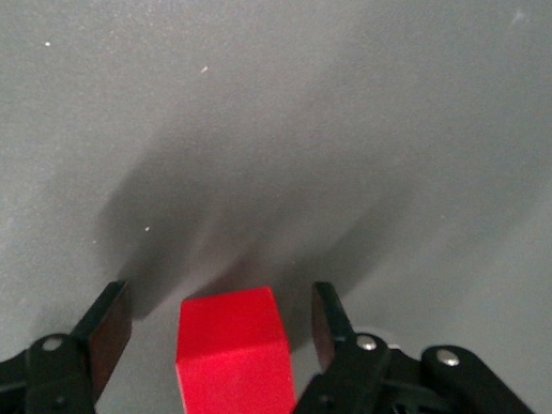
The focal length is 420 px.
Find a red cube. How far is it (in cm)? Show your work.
Location: (231, 351)
Edges: (176, 361), (289, 348)
Size in the image = sqrt((289 - 176)**2 + (361 - 348)**2) = 114 px
Actual size ~ 3.3 cm
Depth = focal length * actual size / size in the image = 420 * 3.3 / 114 = 12.2 cm
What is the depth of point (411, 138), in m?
0.147
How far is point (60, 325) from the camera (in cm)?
14.8
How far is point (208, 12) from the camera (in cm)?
13.2
